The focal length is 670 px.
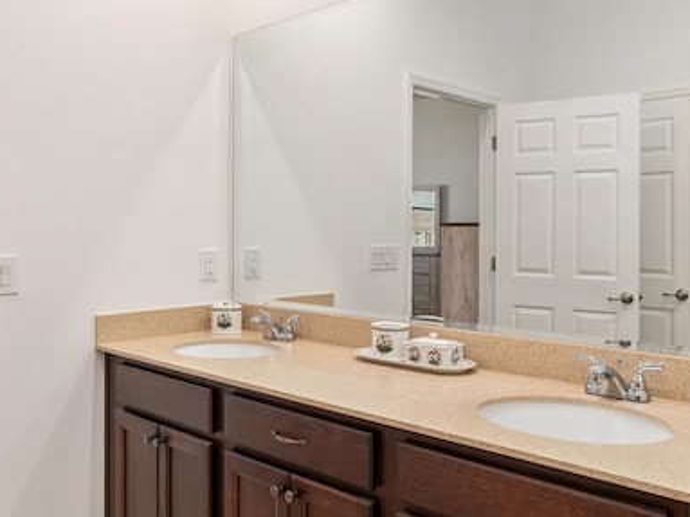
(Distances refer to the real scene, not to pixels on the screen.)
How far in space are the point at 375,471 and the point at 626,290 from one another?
0.75 m

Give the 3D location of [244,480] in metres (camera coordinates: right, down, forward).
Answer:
(-0.26, 0.56, 1.75)

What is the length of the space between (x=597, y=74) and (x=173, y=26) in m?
1.49

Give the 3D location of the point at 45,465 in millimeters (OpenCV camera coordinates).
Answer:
(-933, 644, 2156)

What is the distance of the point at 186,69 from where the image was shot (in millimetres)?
2432

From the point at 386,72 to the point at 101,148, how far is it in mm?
972

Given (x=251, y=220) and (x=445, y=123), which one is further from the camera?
(x=251, y=220)

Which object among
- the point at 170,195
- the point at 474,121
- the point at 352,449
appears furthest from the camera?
the point at 170,195

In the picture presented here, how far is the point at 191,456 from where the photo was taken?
6.22 feet

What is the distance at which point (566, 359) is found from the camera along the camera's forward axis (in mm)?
1686

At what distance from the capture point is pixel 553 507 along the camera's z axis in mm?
1166

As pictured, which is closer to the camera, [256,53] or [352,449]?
[352,449]

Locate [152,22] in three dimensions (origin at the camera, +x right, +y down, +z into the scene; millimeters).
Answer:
(-673, -827, 2327)

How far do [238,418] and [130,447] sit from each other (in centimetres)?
59

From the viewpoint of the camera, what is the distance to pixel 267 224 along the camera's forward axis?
2543 millimetres

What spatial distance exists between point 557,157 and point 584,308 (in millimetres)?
399

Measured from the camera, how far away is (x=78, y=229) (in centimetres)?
218

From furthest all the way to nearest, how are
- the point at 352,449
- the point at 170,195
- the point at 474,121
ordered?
the point at 170,195 > the point at 474,121 > the point at 352,449

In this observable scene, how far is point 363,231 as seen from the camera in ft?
7.44

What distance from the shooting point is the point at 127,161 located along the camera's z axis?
2287mm

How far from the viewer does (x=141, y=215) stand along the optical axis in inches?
91.9

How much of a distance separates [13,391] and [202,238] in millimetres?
804
